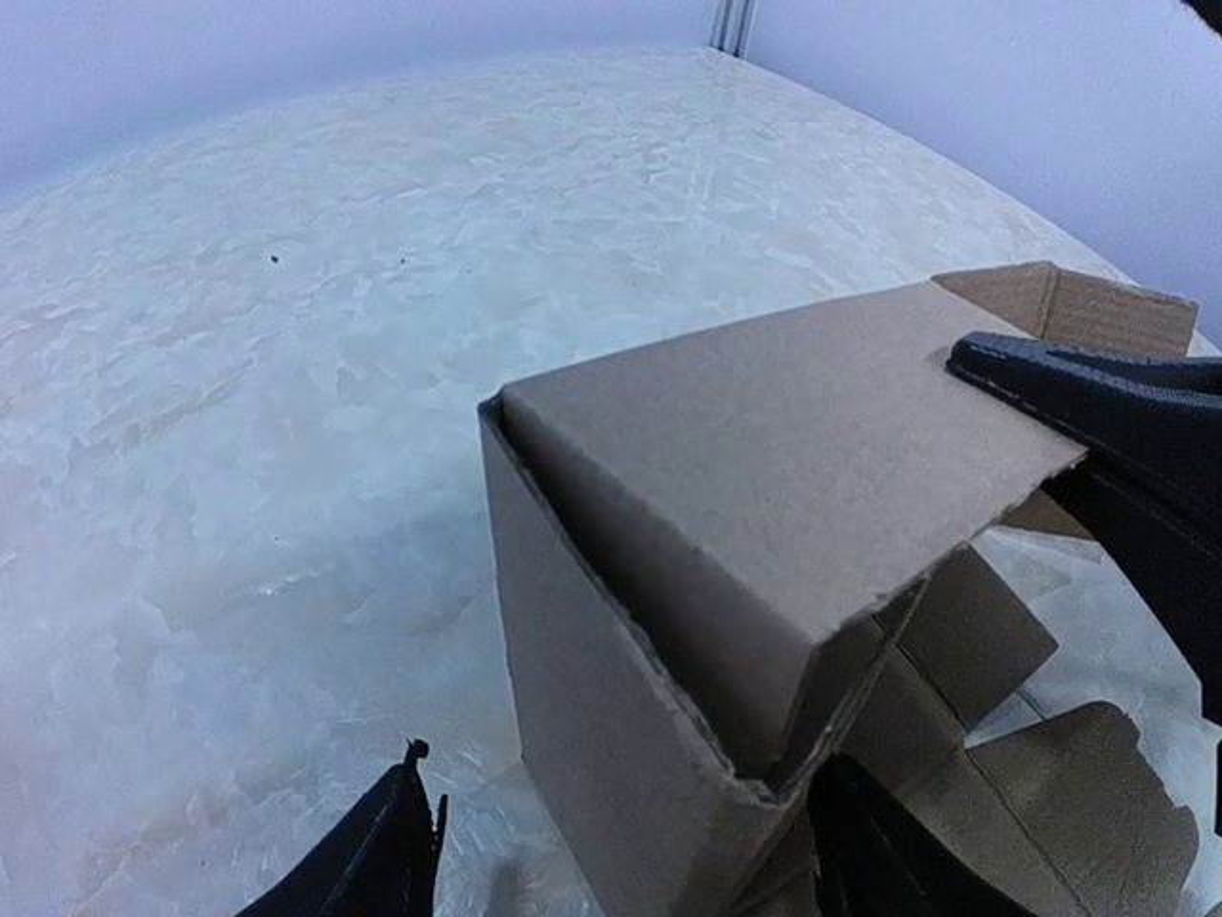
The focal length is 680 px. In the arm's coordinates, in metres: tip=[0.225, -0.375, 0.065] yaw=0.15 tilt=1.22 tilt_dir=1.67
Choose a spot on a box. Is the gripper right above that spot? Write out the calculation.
Box: pixel (739, 511)
Spot straight below the gripper: (621, 793)
Error right in the picture ≈ 0.005 m
Error up in the picture ≈ 0.012 m
Picture right, in the arm's axes = (cos(yaw), sin(yaw)) = (cos(0.15), sin(0.15)) = (0.989, 0.149)
Picture up, in the arm's axes = (-sin(yaw), cos(yaw)) = (-0.149, 0.989)
Move = error right × picture right + error up × picture up = 0.005 × (0.989, 0.149) + 0.012 × (-0.149, 0.989) = (0.003, 0.013) m
New position = tip + move = (0.225, -0.375) + (0.003, 0.013) = (0.228, -0.362) m
Length of the move = √(0.003² + 0.013²) = 0.013 m
Lined up (within 0.02 m)? 0.013 < 0.02, so yes
